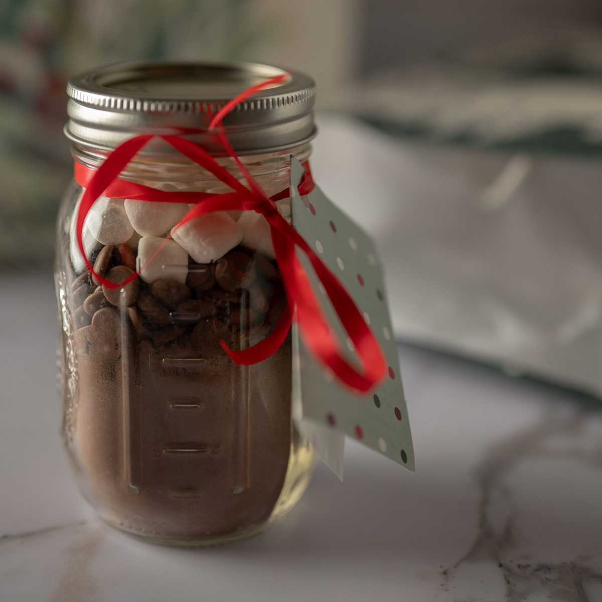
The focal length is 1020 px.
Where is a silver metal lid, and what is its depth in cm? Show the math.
Pixel: (189, 105)
Endpoints: (68, 102), (312, 107)
Size in the image = √((312 − 68)² + (107 − 102)²) = 244 px
Actual size ≈ 6.9 cm
Depth = focal length × actual size / size in the image = 1020 × 6.9 / 244 = 28.8 cm
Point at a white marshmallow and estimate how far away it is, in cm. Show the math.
Pixel: (85, 240)
Endpoints: (81, 271), (82, 191)
Size in the image = √((82 − 81)² + (271 − 191)²) = 80 px
Actual size ≈ 2.4 cm
Depth = focal length × actual size / size in the image = 1020 × 2.4 / 80 = 30.6 cm
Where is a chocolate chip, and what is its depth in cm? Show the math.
Pixel: (106, 333)
Endpoints: (105, 358), (106, 307)
Size in the image = √((106 − 105)² + (358 − 307)²) = 51 px
Actual size ≈ 1.5 cm
Depth = focal length × actual size / size in the image = 1020 × 1.5 / 51 = 30.0 cm
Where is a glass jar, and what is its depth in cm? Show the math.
Pixel: (178, 312)
Endpoints: (174, 66), (181, 544)
Size in the image = √((181 − 174)² + (544 − 66)²) = 478 px
Actual size ≈ 14.0 cm
Depth = focal length × actual size / size in the image = 1020 × 14.0 / 478 = 29.9 cm
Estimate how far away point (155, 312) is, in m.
0.290
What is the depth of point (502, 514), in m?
0.344
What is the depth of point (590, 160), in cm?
38.1
